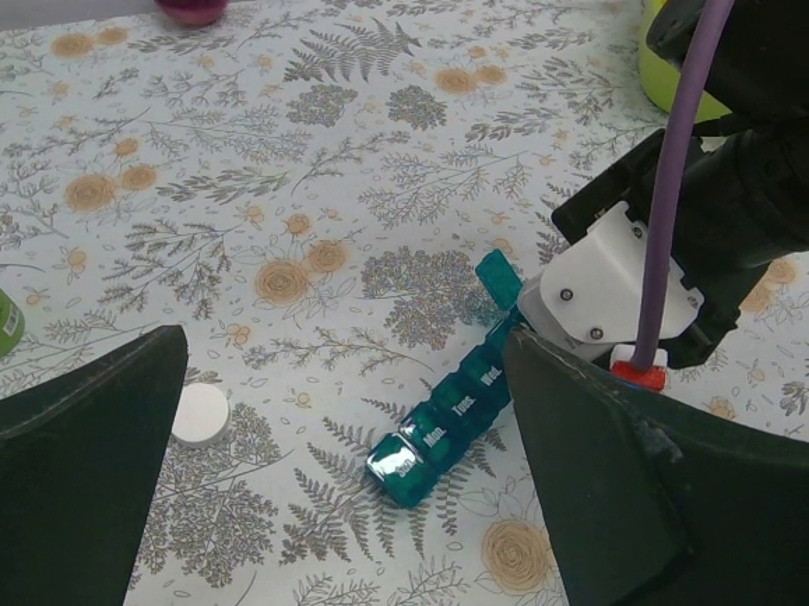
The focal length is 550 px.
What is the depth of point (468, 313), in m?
0.407
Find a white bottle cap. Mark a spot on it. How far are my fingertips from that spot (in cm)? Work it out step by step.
Where the fingertips would meet: pixel (345, 342), depth ≈ 14.9 cm
White bottle cap: pixel (201, 416), depth ≈ 34.4 cm
Ahead = object depth - fingertip depth = 34.4 - 14.9 = 19.5 cm
Right of the fingertips ≈ -9.2 cm
Down from the fingertips ≈ 7.1 cm
Total distance = sqrt(ahead^2 + right^2 + down^2) = sqrt(19.5^2 + (-9.2)^2 + 7.1^2) = 22.7 cm
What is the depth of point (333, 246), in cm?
43.2
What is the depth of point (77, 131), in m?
0.483
